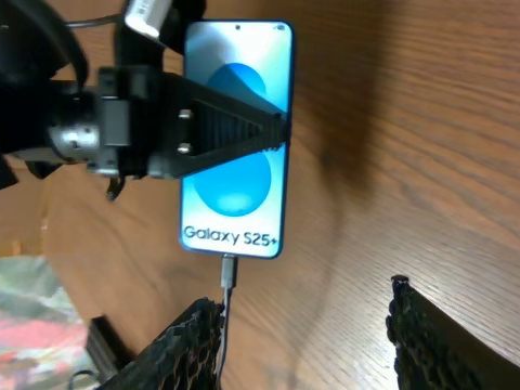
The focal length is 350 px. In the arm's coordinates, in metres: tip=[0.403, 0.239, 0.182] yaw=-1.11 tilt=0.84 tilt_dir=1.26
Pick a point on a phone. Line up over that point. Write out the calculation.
Phone: at (241, 50)
Where the gripper would land: (463, 271)
Error right in the image ≈ -0.101 m
Error up in the image ≈ 0.144 m
Image right, in the arm's axes = (cos(yaw), sin(yaw)) = (cos(-1.11), sin(-1.11)) = (0.445, -0.896)
Image up, in the arm's axes = (-sin(yaw), cos(yaw)) = (0.896, 0.445)
Move = error right × image right + error up × image up = -0.101 × (0.445, -0.896) + 0.144 × (0.896, 0.445) = (0.084, 0.155) m
New position = tip + move = (0.403, 0.239) + (0.084, 0.155) = (0.487, 0.394) m
Length of the move = √(0.084² + 0.155²) = 0.176 m
Lined up already (within 0.02 m)? 0.176 ≥ 0.02, so no
